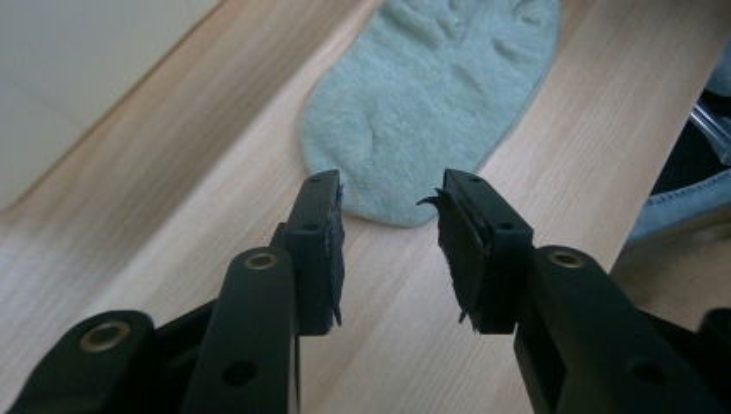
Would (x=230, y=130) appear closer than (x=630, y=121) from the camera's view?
Yes

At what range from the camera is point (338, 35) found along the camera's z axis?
170 mm

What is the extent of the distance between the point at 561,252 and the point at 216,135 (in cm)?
13.1

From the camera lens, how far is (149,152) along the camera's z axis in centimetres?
14.4

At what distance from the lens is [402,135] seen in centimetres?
16.0

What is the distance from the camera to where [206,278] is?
5.60 inches

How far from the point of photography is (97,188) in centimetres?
13.9

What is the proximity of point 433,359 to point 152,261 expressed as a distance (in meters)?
0.118

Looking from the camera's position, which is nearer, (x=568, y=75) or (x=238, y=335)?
(x=238, y=335)

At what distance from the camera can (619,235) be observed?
187 mm

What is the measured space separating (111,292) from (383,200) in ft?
0.349

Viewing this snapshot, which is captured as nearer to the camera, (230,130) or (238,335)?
(238,335)

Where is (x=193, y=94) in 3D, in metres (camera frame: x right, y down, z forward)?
(-0.070, -0.046, 0.152)

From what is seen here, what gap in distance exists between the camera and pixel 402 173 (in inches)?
6.15

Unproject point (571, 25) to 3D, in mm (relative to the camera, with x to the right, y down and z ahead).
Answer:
(111, -98, 200)

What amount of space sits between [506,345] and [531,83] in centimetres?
12.4

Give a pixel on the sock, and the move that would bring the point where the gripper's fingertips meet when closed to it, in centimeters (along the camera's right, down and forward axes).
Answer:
(437, 95), offset (2.3, -5.8, 5.6)

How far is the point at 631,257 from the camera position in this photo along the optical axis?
9.54 inches
